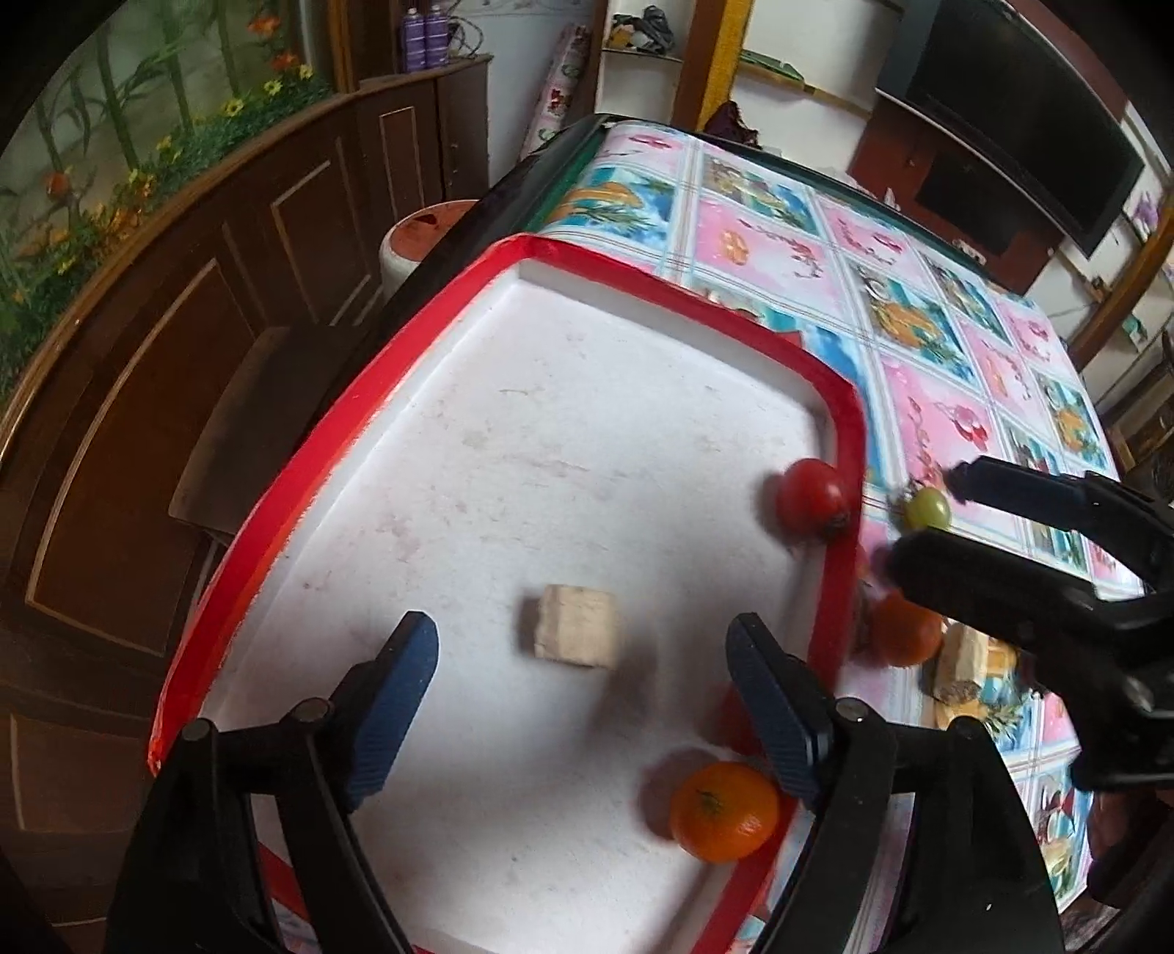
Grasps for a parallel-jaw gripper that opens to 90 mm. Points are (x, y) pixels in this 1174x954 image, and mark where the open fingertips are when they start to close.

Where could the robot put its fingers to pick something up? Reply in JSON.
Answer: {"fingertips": [[501, 626], [639, 636]]}

